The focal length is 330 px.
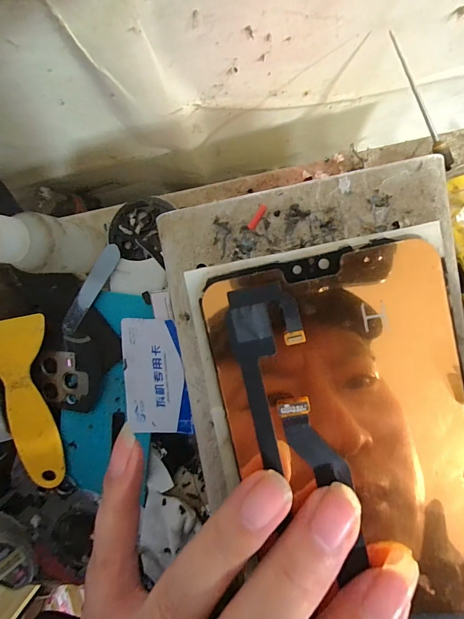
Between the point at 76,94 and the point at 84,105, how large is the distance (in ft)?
0.04

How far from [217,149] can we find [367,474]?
0.30 m

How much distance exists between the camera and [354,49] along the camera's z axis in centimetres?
20.6

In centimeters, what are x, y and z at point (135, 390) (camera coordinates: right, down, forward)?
(-7.0, 5.8, 24.2)

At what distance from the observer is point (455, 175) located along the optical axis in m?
0.18

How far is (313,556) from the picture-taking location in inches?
3.92

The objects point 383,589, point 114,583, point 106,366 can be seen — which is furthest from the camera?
point 106,366

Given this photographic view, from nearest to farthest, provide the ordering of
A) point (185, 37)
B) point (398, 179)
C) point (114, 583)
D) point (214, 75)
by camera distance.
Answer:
point (114, 583) < point (398, 179) < point (185, 37) < point (214, 75)

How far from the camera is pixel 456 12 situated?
18.6 cm

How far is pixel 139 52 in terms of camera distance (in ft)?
0.58

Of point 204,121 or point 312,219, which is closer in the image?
point 312,219

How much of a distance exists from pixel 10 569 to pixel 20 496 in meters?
0.08

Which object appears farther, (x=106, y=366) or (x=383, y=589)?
(x=106, y=366)

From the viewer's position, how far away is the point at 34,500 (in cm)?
27.2

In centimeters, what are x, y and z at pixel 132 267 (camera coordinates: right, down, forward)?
(-7.3, -3.1, 24.2)

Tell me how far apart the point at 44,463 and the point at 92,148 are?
256mm

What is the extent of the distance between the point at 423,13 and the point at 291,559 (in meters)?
0.27

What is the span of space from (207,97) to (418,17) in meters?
0.13

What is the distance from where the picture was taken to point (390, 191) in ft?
0.48

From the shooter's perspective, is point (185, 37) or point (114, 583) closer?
point (114, 583)

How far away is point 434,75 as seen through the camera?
249 millimetres

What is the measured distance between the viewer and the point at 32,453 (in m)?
0.25

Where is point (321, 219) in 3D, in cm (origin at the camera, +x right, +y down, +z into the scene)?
(4.1, -4.2, 15.3)
